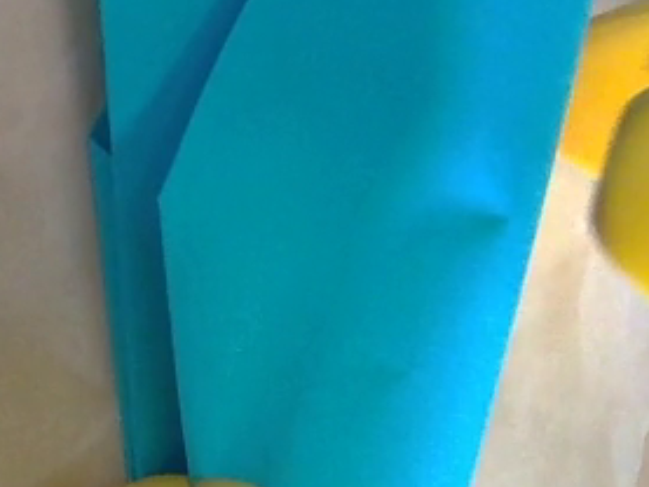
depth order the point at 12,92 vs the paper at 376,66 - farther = The paper at 376,66.
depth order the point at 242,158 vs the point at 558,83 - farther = The point at 558,83.
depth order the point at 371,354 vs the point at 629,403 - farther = The point at 629,403.
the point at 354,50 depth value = 96mm.
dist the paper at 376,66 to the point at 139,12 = 28mm.
